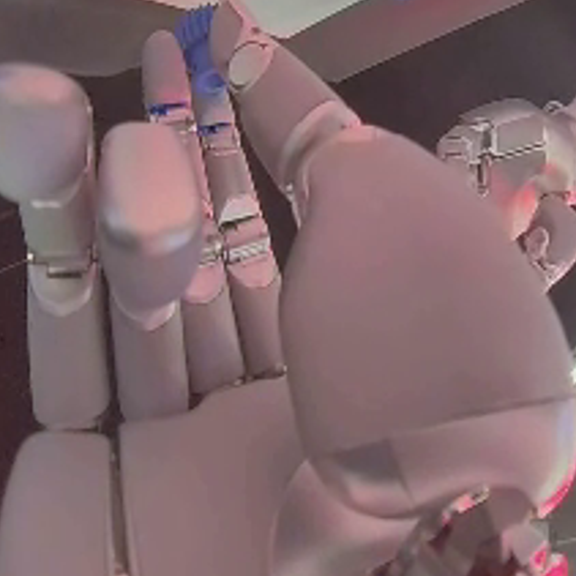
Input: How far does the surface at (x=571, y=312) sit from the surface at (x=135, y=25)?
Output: 153.0 cm
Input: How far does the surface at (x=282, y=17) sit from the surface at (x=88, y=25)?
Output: 15.0 cm
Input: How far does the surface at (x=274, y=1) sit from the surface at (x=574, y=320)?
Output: 148.5 cm
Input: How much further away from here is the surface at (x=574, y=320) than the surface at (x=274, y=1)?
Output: 95.9 cm
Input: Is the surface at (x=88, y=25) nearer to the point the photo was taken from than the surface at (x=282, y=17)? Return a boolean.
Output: true
